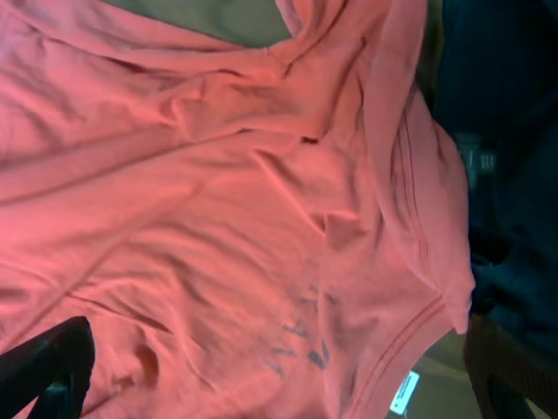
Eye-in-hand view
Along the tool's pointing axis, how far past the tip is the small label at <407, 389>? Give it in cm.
12.7 cm
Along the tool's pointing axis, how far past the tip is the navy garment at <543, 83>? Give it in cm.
16.7 cm
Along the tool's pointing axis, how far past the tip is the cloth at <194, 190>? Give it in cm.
22.8 cm
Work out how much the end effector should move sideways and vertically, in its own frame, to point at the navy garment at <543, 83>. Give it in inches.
6.4 in right, 1.8 in up
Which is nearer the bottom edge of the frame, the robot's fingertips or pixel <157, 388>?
Pixel <157, 388>
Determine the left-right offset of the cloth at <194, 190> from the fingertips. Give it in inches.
2.8 in left
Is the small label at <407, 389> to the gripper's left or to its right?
Right
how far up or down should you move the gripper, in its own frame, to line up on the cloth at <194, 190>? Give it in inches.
1.9 in down
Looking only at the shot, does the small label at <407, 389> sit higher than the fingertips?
No
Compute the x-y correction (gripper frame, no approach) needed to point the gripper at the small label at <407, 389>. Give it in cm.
9.7 cm right, 16.7 cm down
